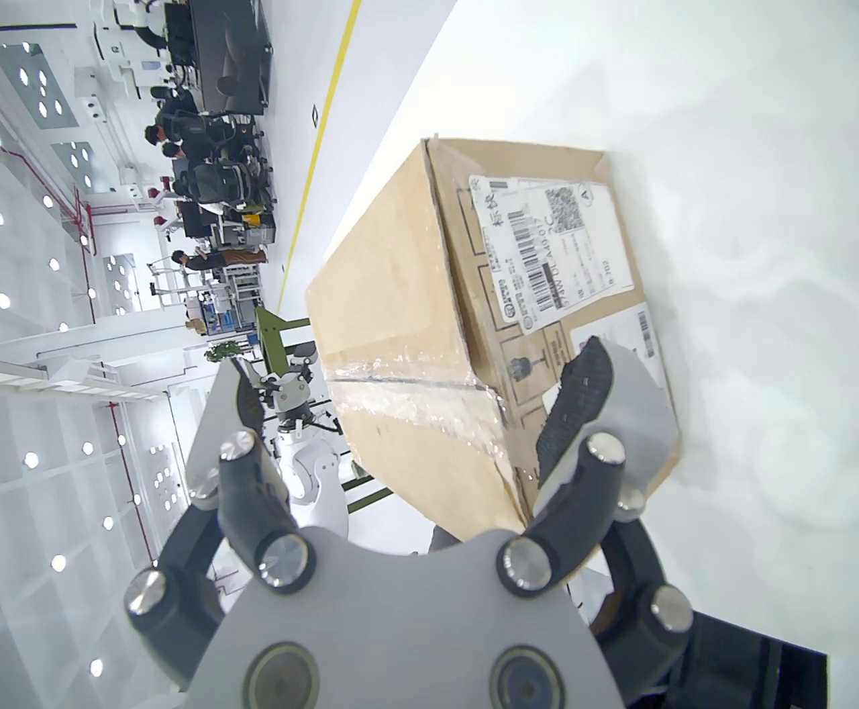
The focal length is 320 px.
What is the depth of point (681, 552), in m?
0.24
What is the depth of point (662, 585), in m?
0.06
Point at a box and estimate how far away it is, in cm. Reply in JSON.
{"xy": [451, 309], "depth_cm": 15.3}
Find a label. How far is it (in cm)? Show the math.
Position in the image: (556, 254)
Opposite edges: (537, 180), (571, 312)
Span in the image = √((571 − 537)² + (312 − 180)²) = 136 px
Physical span ≈ 7.6 cm
Distance = focal length × physical span / span in the image = 320 × 7.6 / 136 = 17.9 cm
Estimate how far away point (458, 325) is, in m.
0.15
